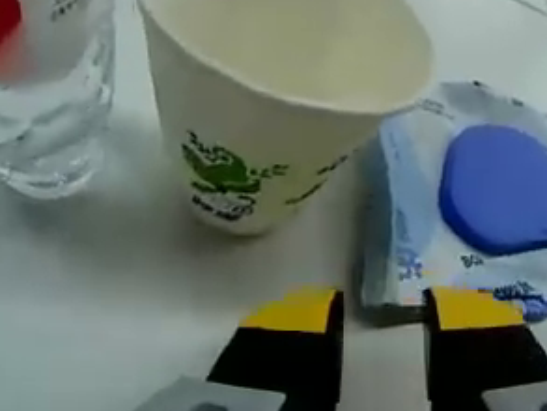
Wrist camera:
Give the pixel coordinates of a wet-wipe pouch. <514, 197>
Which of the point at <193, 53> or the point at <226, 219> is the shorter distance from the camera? The point at <193, 53>
